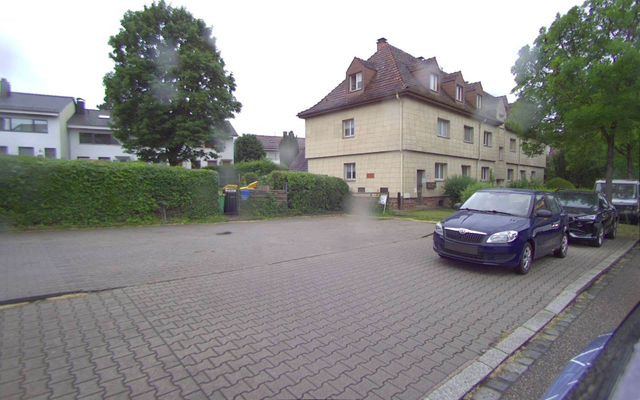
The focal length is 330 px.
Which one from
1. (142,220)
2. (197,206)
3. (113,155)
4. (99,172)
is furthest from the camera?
(113,155)

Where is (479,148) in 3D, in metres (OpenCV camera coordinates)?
(11.88, -3.35, 24.05)

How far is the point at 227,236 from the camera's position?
920 centimetres

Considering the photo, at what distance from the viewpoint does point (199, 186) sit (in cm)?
1286

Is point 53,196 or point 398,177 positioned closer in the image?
point 53,196

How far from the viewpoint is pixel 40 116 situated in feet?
108

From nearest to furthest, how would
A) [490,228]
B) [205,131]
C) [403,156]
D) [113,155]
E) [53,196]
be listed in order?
[490,228]
[53,196]
[403,156]
[205,131]
[113,155]

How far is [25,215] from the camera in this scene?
9.43 meters

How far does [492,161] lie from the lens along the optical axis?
2628 centimetres

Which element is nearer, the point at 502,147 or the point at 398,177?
the point at 398,177

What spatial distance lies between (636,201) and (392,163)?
11.4m

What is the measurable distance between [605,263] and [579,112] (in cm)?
775

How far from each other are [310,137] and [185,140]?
10221 mm

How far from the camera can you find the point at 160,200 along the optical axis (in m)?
12.0

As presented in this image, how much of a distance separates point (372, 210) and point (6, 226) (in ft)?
47.5

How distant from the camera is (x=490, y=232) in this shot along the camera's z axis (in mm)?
5621

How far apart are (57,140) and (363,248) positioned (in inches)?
1511

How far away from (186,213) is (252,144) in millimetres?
40966

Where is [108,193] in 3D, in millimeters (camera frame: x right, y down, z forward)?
(-6831, -77, 10888)

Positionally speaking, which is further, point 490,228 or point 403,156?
point 403,156

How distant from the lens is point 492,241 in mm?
5589

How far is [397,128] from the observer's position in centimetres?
1797

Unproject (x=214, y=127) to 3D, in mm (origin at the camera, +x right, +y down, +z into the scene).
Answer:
(-8164, -5313, 26752)
